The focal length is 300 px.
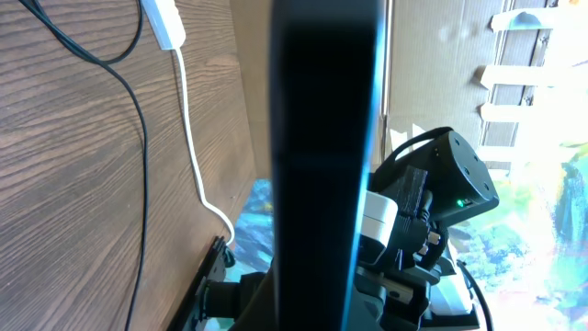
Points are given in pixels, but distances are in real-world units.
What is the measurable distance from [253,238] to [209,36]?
78.3cm

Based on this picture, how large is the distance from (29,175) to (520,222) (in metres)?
1.339

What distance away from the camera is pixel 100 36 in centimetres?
35.7

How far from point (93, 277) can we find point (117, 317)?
7.3cm

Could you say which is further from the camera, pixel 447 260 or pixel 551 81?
pixel 551 81

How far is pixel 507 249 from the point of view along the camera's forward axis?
112.0 cm

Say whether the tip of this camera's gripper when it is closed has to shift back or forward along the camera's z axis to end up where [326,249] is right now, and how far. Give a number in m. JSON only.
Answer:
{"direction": "back", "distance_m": 0.043}

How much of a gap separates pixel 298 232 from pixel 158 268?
487 mm

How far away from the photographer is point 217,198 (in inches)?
27.65

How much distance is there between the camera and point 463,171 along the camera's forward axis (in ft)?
0.660

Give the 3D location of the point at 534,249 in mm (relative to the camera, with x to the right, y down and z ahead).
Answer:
(901, 314, 1112)

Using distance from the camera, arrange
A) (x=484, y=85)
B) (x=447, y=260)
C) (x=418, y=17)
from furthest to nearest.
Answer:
(x=484, y=85)
(x=418, y=17)
(x=447, y=260)

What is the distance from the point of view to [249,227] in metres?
1.174

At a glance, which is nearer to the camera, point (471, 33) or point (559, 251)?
point (471, 33)

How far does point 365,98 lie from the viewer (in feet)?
0.137

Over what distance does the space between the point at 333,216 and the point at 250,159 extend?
949 mm

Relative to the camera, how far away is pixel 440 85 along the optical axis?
0.888 m

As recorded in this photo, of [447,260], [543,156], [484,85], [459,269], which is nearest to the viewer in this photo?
[447,260]

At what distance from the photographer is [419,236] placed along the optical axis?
0.144m

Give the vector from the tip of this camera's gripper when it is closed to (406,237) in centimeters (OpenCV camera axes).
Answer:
(5.5, 0.1, 5.0)

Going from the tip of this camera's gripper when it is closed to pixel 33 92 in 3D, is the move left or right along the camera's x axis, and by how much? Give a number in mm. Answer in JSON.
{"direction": "left", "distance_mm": 243}

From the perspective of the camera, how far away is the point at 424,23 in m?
0.823

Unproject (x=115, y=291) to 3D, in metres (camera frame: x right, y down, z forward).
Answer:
(-0.224, 0.156, 0.369)

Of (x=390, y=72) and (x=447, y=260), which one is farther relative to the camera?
(x=390, y=72)

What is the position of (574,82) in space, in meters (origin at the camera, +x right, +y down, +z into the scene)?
(0.802, -0.240, 0.849)

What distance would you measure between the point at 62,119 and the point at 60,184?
66mm

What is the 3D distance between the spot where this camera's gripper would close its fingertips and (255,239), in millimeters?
1143
